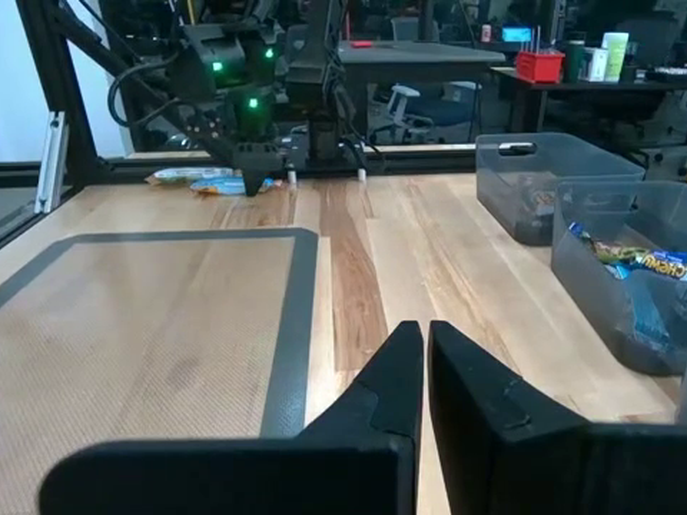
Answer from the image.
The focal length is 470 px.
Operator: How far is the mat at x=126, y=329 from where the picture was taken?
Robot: 39.4 centimeters
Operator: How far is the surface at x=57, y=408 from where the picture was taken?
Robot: 31.6 centimeters
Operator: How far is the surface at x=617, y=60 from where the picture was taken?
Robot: 218.2 centimeters
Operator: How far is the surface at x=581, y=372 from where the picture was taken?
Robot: 32.3 centimeters
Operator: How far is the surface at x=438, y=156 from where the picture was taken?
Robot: 77.9 centimeters
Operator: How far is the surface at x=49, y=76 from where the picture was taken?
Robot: 67.3 centimeters
